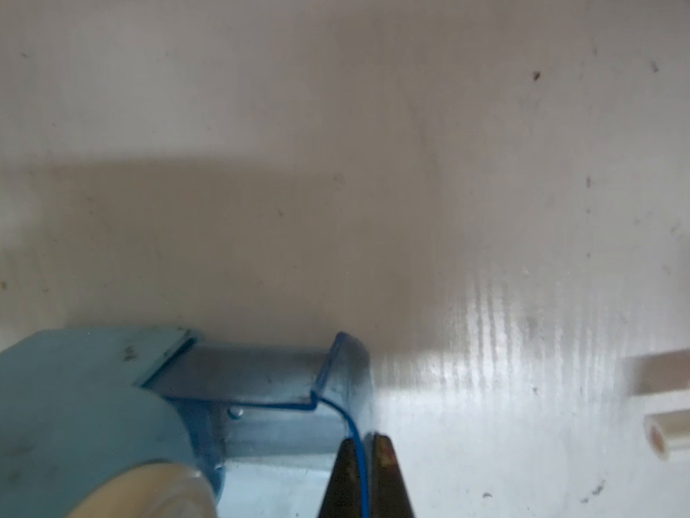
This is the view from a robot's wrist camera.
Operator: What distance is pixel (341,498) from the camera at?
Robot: Around 7.6 centimetres
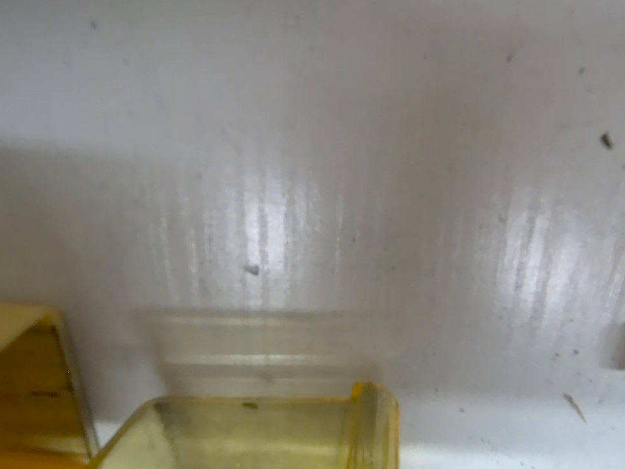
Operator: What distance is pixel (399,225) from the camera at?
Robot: Around 8.6 centimetres
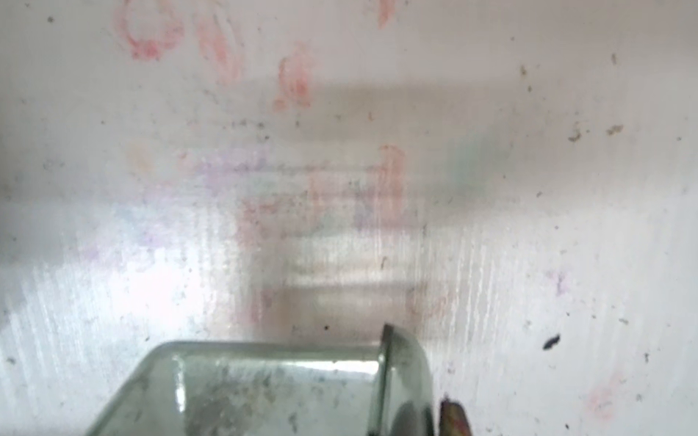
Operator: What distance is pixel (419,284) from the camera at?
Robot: Around 13.7 centimetres
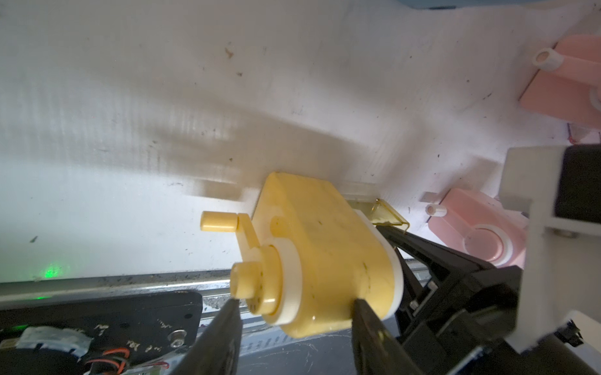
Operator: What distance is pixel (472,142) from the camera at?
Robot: Around 20.9 centimetres
